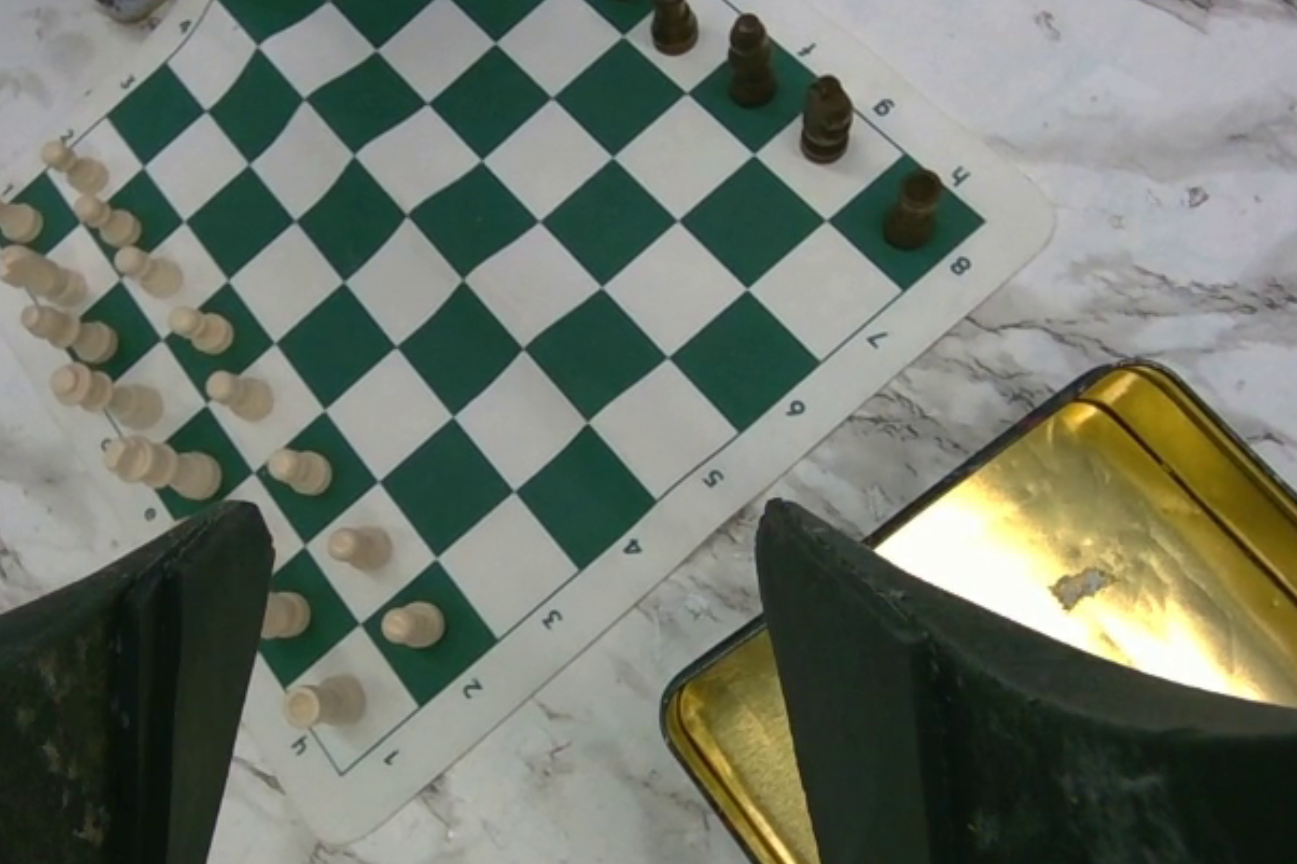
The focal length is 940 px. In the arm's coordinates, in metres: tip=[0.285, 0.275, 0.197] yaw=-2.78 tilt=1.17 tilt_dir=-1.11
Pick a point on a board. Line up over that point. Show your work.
Board: pixel (572, 302)
Going straight down, the gripper lands at: (649, 607)
Error right in the picture ≈ -0.023 m
Error up in the picture ≈ 0.110 m
Picture right, in the arm's axes = (cos(yaw), sin(yaw)) = (cos(-2.78), sin(-2.78)) = (-0.935, -0.354)
Picture up, in the arm's axes = (-sin(yaw), cos(yaw)) = (0.354, -0.935)
Move = error right × picture right + error up × picture up = -0.023 × (-0.935, -0.354) + 0.110 × (0.354, -0.935) = (0.060, -0.095) m
Goal = tip + move = (0.285, 0.275) + (0.060, -0.095) = (0.345, 0.180) m
Distance to move = √(0.060² + (-0.095)²) = 0.112 m
Lined up before moving (within 0.02 m)? 0.112 ≥ 0.02, so no
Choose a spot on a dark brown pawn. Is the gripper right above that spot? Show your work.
Dark brown pawn: pixel (824, 106)
Going straight down, the gripper lands at: (649, 607)
Error right in the picture ≈ 0.069 m
Error up in the picture ≈ 0.155 m
Picture right, in the arm's axes = (cos(yaw), sin(yaw)) = (cos(-2.78), sin(-2.78)) = (-0.935, -0.354)
Picture up, in the arm's axes = (-sin(yaw), cos(yaw)) = (0.354, -0.935)
Move = error right × picture right + error up × picture up = 0.069 × (-0.935, -0.354) + 0.155 × (0.354, -0.935) = (-0.010, -0.169) m
Goal = tip + move = (0.285, 0.275) + (-0.010, -0.169) = (0.275, 0.106) m
Distance to move = √((-0.010)² + (-0.169)²) = 0.169 m
Lined up (within 0.02 m)? 0.169 ≥ 0.02, so no
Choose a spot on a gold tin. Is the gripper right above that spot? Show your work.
Gold tin: pixel (1117, 528)
Going straight down, the gripper lands at: (649, 607)
Error right in the picture ≈ 0.146 m
Error up in the picture ≈ 0.019 m
Picture right, in the arm's axes = (cos(yaw), sin(yaw)) = (cos(-2.78), sin(-2.78)) = (-0.935, -0.354)
Picture up, in the arm's axes = (-sin(yaw), cos(yaw)) = (0.354, -0.935)
Move = error right × picture right + error up × picture up = 0.146 × (-0.935, -0.354) + 0.019 × (0.354, -0.935) = (-0.130, -0.069) m
Goal = tip + move = (0.285, 0.275) + (-0.130, -0.069) = (0.155, 0.206) m
Distance to move = √((-0.130)² + (-0.069)²) = 0.147 m
Lined up (within 0.02 m)? 0.147 ≥ 0.02, so no
